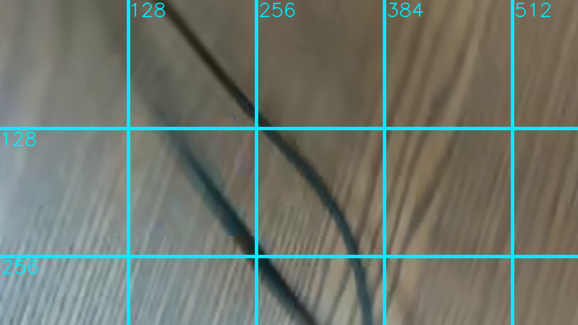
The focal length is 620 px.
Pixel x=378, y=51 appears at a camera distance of 262 mm.
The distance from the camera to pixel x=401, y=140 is 260 mm.
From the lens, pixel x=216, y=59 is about 260 mm away.
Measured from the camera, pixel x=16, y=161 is 254 mm away.
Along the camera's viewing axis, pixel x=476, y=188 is 260 mm out.
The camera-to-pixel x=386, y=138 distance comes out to 260 mm.
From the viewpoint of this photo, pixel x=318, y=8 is 262 mm away.
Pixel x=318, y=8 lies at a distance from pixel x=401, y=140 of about 65 mm.
